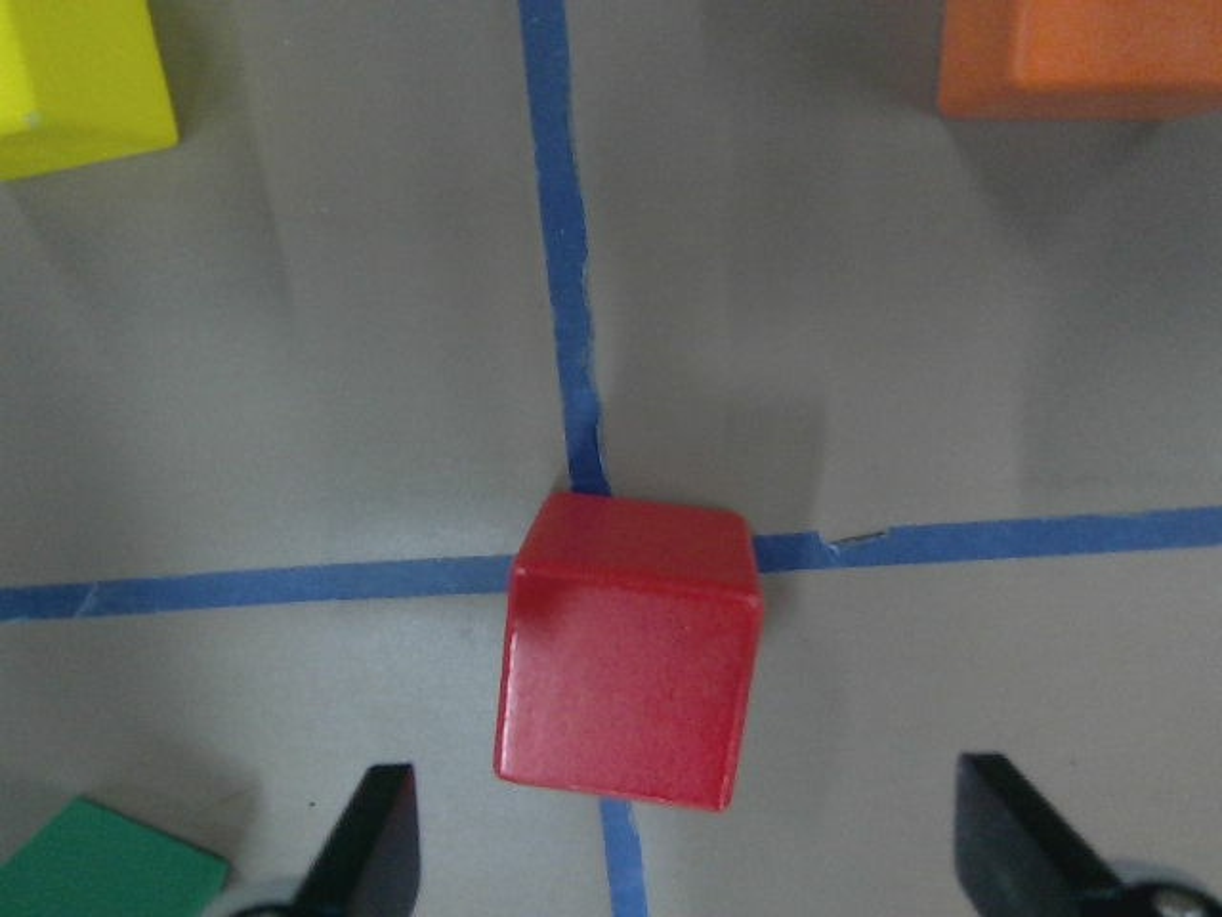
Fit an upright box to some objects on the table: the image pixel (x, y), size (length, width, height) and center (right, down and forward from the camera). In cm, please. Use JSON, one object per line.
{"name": "red block", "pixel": [632, 629], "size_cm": [5.1, 4.9, 4.8], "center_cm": [0.5, 3.9, 20.0]}

